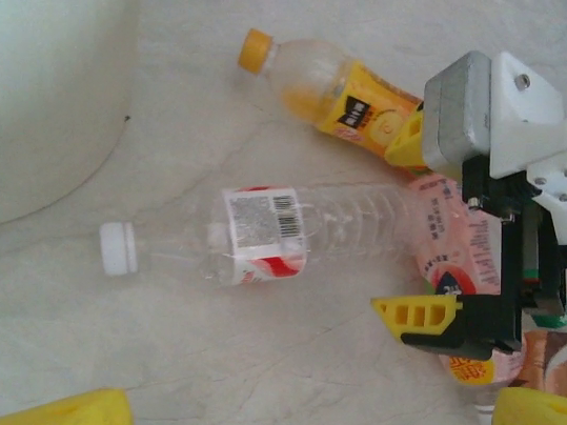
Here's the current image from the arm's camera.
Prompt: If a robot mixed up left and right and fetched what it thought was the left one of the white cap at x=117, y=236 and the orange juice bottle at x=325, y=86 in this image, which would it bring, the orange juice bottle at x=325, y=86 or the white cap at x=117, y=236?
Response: the orange juice bottle

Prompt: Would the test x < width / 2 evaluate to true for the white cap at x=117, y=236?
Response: yes

